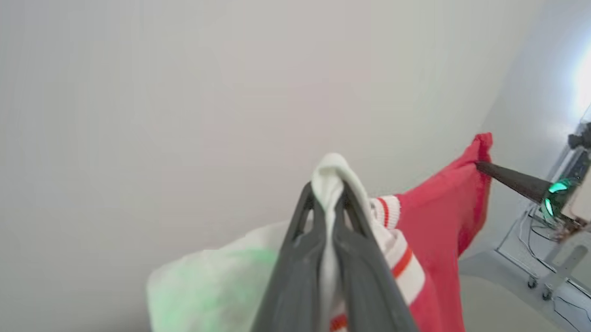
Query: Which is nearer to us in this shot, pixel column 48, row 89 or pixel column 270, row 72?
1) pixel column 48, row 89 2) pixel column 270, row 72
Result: 1
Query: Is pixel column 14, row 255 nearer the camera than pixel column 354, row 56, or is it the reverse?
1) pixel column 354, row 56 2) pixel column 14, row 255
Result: 2
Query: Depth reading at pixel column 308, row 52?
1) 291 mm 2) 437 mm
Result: 1
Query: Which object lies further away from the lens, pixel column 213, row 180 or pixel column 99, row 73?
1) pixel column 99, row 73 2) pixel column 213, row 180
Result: 2
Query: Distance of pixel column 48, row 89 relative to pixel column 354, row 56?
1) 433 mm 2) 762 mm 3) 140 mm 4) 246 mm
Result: 4
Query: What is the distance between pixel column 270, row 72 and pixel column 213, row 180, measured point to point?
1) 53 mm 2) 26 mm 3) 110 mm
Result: 3
